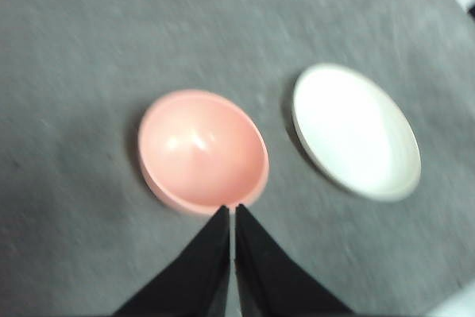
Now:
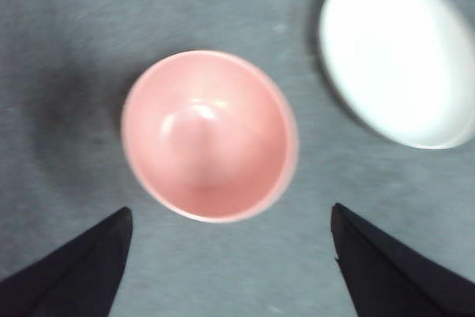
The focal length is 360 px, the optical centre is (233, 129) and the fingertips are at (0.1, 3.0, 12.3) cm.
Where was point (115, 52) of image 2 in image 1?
[135, 96]
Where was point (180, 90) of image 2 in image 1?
[183, 123]
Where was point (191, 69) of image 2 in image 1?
[195, 107]
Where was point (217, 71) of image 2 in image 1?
[213, 111]
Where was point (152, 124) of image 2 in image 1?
[160, 142]
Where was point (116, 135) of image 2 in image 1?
[125, 155]
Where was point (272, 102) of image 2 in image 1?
[253, 137]
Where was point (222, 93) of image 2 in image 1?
[215, 130]
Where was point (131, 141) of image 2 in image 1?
[144, 149]
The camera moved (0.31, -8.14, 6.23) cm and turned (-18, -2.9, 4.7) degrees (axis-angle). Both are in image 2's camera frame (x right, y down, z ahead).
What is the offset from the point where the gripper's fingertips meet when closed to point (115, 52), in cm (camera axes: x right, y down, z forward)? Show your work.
Same point in image 1: (135, 96)
Lens distortion: small
Without the rotation = (135, 96) rotated by (18, 2.9, -4.7) degrees = (140, -16)
Disparity in y = -16 - 52 = -68 px
Pixels from centre = -16 - 129 = -145 px
Depth = (focal length · move down - pixels from centre · move ahead) / disparity = (360 · (-8.14) - (-145) · 6.23) / (-68) = (-2930.4 - (-903.35)) / (-68) = -2027.05 / (-68) = 29.8 cm
Right of the camera = (x - centre x) · depth / focal length = (115 - 233) · 29.8 / 360 = -9.8 cm
Down from the camera = (y - centre y) · depth / focal length = (52 - 129) · 29.8 / 360 = -6.4 cm
From the fingertips = (right, down, depth) - fingertips = (-9.8, -6.4, 29.8) - (0.1, 3.0, 12.3) = (-9.9, -9.4, 17.5) cm
Between the fingers? no
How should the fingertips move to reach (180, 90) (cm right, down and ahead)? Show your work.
Same point in image 1: (183, 123)
Lens distortion: small
Without the rotation = (183, 123) rotated by (18, 2.9, -4.7) degrees = (194, 10)
Disparity in y = 10 - 90 = -80 px
Pixels from centre = 10 - 129 = -119 px
Depth = (focal length · move down - pixels from centre · move ahead) / disparity = (360 · (-8.14) - (-119) · 6.23) / (-80) = (-2930.4 - (-741.37)) / (-80) = -2189.03 / (-80) = 27.4 cm
Right of the camera = (x - centre x) · depth / focal length = (180 - 233) · 27.4 / 360 = -4.0 cm
Down from the camera = (y - centre y) · depth / focal length = (90 - 129) · 27.4 / 360 = -3.0 cm
From the fingertips = (right, down, depth) - fingertips = (-4.0, -3.0, 27.4) - (0.1, 3.0, 12.3) = (-4.1, -6.0, 15.1) cm
Between the fingers? no
